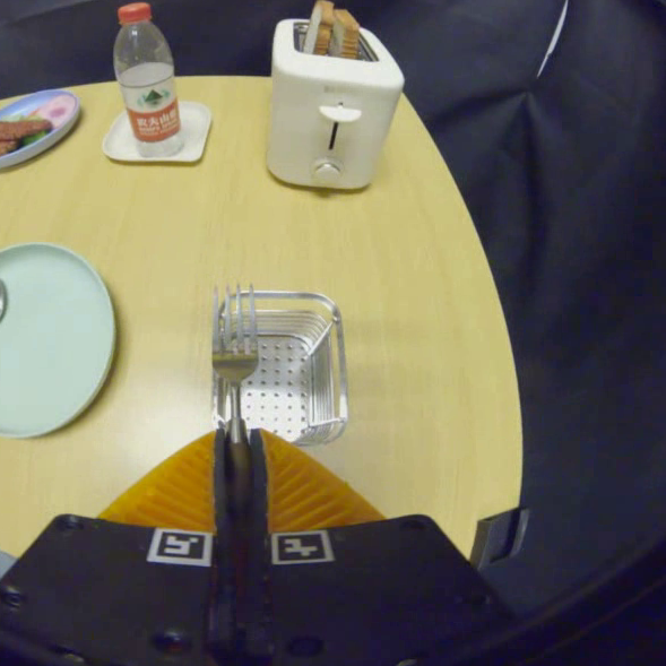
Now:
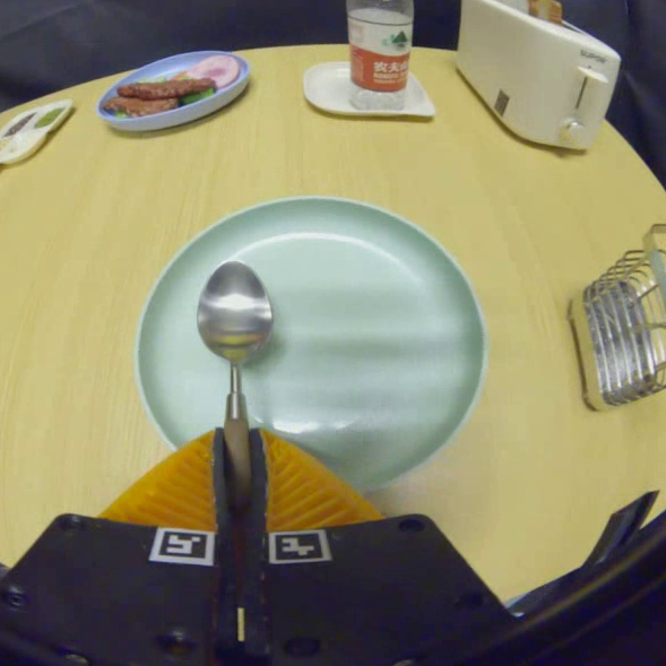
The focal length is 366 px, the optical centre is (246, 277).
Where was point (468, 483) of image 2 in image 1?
[98, 459]
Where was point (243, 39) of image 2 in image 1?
[108, 69]
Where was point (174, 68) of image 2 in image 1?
[31, 105]
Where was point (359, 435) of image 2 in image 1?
[30, 405]
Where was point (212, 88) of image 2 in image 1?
[45, 131]
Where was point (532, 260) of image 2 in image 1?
[213, 299]
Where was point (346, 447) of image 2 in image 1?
[23, 411]
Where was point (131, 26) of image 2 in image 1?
[21, 54]
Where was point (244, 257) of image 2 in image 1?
[1, 281]
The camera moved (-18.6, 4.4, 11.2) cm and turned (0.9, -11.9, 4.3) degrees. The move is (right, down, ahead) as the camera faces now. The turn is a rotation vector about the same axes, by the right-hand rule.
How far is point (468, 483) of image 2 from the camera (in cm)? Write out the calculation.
Match in image 1: (98, 459)
Lens distortion: too large to triangulate
Depth by eye: about 14.9 cm
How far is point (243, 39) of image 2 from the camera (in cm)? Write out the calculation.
Match in image 1: (108, 69)
Lens distortion: too large to triangulate
Depth by eye: about 53.7 cm
